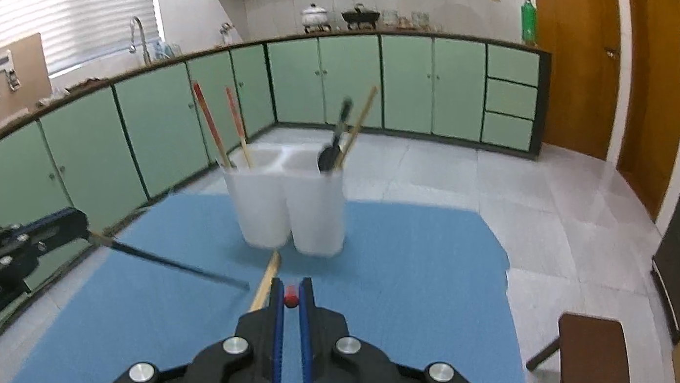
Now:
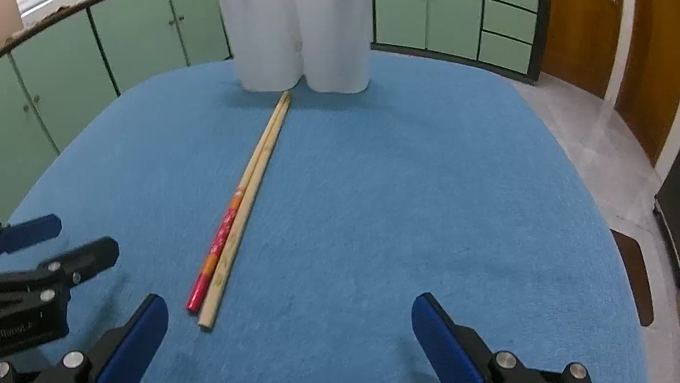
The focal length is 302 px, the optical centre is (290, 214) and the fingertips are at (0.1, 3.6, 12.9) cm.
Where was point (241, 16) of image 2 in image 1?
[242, 194]
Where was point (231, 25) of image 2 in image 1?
[232, 195]
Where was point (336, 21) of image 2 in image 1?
[311, 204]
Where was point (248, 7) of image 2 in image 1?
[248, 189]
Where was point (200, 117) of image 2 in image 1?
[209, 268]
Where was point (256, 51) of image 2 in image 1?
[254, 219]
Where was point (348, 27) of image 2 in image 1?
[326, 209]
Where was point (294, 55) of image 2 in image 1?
[284, 222]
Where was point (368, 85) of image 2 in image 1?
[343, 247]
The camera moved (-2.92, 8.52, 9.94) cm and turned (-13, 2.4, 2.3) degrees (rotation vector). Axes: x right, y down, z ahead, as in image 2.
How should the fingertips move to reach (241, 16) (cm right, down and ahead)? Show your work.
In image 1: (242, 194)
Lens distortion: too large to triangulate
Depth by eye ≈ 24.0 cm
Right of the camera ≈ -4.7 cm
Down from the camera ≈ -18.9 cm
From the fingertips = (right, down, depth) − fingertips = (-4.7, -18.9, 24.0) − (0.1, 3.6, 12.9) = (-4.8, -22.5, 11.1) cm
Would the fingertips close on that exact spot? no
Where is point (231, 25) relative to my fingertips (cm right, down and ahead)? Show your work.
In image 1: (232, 195)
Lens distortion: too large to triangulate
Depth by eye ≈ 25.4 cm
Right of the camera ≈ -5.8 cm
Down from the camera ≈ -18.9 cm
From the fingertips = (right, down, depth) − fingertips = (-5.8, -18.9, 25.4) − (0.1, 3.6, 12.9) = (-5.9, -22.5, 12.5) cm
Would the fingertips close on that exact spot? no
